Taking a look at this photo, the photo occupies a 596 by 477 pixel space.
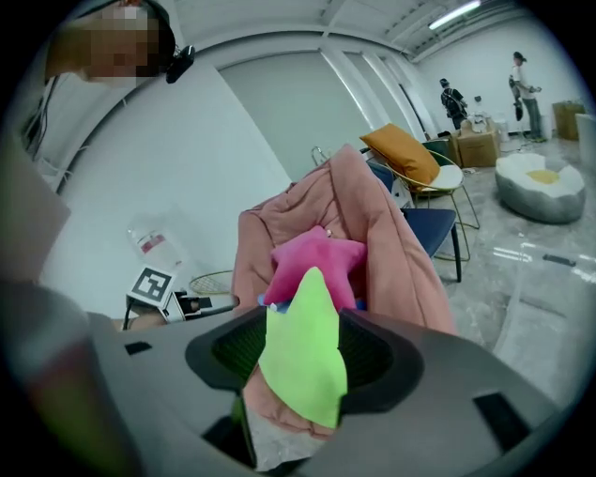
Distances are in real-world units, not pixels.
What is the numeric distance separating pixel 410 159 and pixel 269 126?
1161 mm

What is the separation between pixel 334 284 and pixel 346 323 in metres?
0.251

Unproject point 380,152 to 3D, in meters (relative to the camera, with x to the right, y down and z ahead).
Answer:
(0.491, -0.519, 0.697)

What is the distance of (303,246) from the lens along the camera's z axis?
1.297 ft

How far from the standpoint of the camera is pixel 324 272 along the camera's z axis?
13.11 inches

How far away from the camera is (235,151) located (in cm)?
97.2

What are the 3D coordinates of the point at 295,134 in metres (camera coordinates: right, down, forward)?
(-0.033, -0.980, 1.164)

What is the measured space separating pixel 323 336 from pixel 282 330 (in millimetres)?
75

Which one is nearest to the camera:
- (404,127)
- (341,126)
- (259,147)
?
(259,147)

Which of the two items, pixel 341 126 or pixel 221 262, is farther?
pixel 341 126

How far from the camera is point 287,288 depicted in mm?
362

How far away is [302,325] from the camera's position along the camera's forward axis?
197 millimetres

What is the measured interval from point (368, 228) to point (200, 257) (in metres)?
1.180

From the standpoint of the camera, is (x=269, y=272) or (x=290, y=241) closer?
(x=290, y=241)

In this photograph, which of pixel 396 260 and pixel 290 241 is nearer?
pixel 396 260

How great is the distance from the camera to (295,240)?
1.512 ft

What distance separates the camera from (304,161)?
1219mm

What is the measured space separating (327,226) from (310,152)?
1.042 m

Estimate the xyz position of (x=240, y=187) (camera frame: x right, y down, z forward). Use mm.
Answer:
(-447, -398, 1029)

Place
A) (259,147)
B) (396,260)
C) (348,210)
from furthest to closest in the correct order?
(259,147) > (348,210) > (396,260)

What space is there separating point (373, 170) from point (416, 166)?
26.6 centimetres

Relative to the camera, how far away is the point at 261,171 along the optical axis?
3.467 ft

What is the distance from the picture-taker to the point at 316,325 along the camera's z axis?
0.625ft
